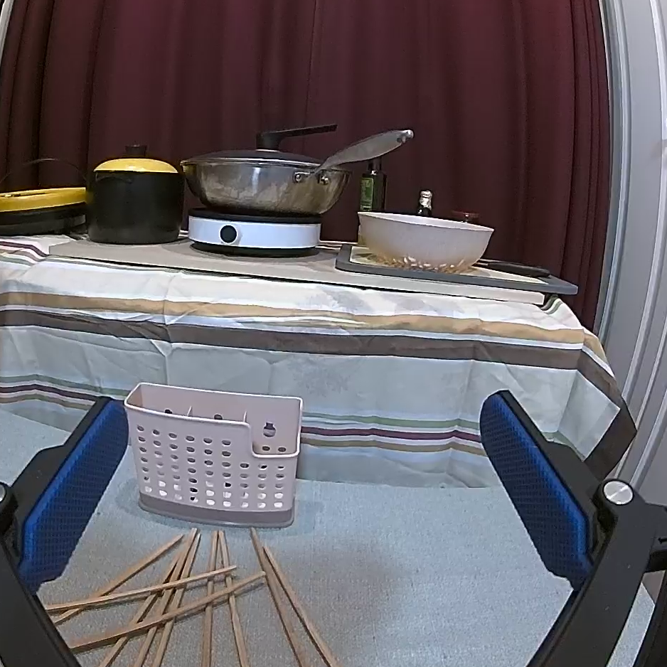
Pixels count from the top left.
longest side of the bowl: 210 mm
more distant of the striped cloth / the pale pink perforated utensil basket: the striped cloth
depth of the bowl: 633 mm
